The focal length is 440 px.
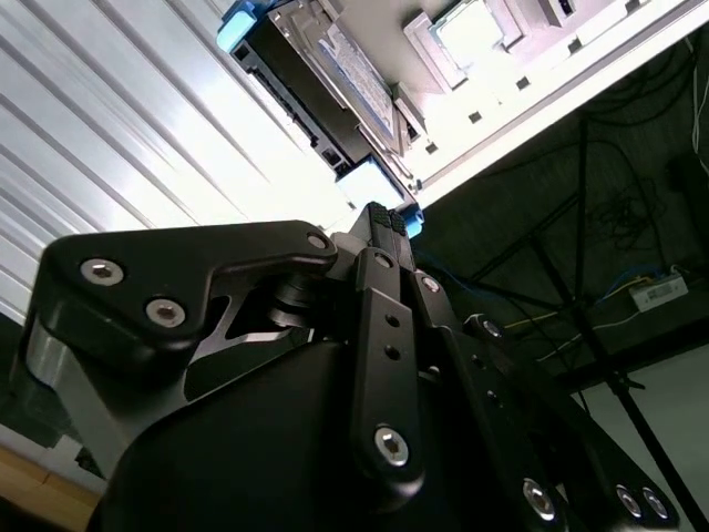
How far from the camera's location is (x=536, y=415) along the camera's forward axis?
0.328 ft

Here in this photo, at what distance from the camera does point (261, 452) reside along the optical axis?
0.06m

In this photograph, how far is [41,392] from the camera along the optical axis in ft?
0.26

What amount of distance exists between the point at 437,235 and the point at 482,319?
1.25 metres

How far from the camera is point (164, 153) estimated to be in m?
0.36

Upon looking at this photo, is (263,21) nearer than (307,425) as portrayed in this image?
No

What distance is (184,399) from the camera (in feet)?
0.24

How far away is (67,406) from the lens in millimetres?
72

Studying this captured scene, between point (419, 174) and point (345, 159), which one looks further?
point (419, 174)

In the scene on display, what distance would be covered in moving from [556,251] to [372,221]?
4.418 ft

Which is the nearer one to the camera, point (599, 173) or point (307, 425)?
point (307, 425)

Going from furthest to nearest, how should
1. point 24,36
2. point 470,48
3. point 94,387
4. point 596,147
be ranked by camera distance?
point 596,147 > point 24,36 > point 470,48 > point 94,387

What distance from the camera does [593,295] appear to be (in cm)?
144.1

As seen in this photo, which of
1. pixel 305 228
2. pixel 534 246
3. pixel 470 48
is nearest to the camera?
pixel 305 228

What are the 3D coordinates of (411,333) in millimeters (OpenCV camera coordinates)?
(13, 15, 96)

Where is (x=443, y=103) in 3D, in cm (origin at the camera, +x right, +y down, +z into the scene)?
(6.7, -11.8, 32.2)

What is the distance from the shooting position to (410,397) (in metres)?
0.08

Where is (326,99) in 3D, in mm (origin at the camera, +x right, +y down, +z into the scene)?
(-11, -68, 181)

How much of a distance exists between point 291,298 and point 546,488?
68 mm

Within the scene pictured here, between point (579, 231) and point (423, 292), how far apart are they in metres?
1.11

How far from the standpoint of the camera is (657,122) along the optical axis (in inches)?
44.99

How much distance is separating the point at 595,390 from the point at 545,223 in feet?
2.08

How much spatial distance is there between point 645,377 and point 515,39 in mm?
1631
